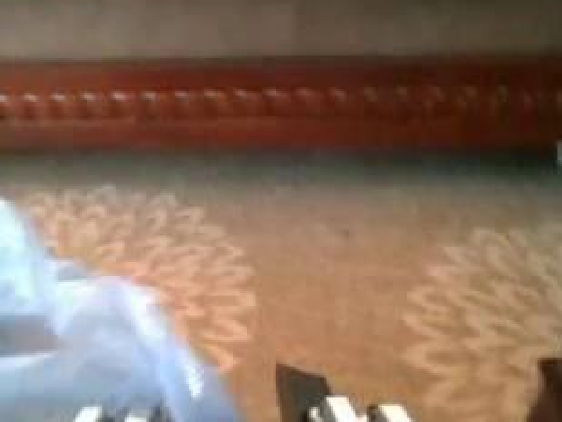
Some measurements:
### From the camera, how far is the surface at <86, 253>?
0.713 m

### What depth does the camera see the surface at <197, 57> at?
0.734 m

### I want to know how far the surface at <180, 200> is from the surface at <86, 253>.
0.151 m

